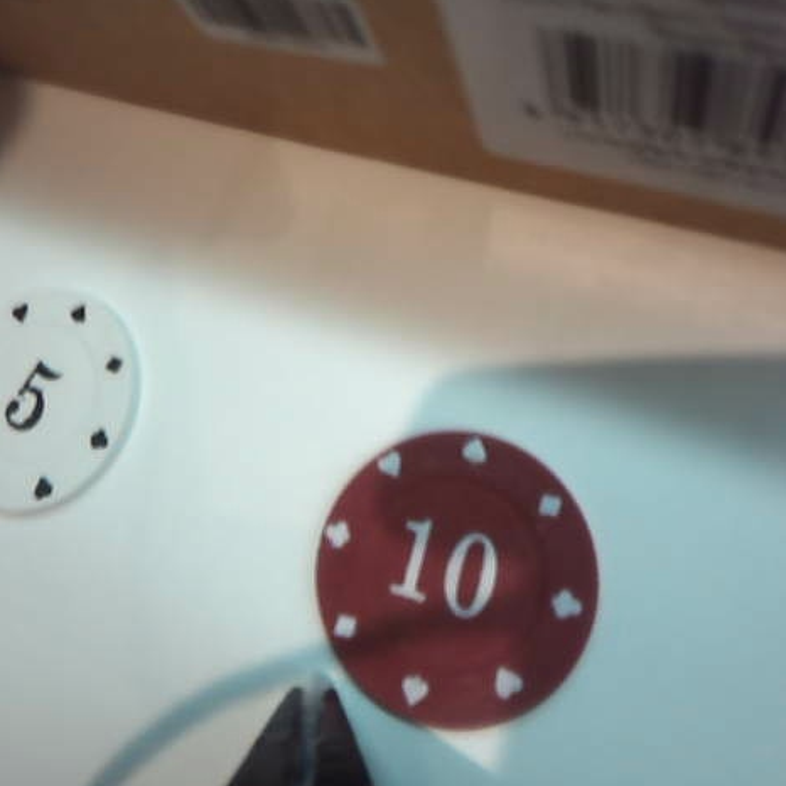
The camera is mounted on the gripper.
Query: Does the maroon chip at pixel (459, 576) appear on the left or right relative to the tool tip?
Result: The maroon chip at pixel (459, 576)? right.
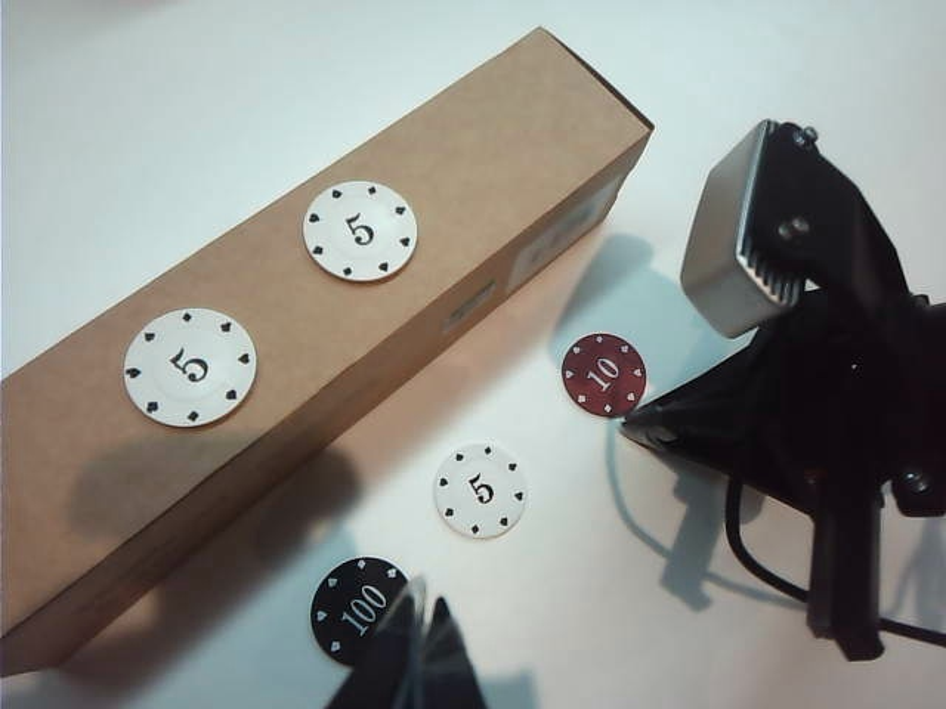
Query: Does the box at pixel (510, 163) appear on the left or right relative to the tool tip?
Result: The box at pixel (510, 163)? right.
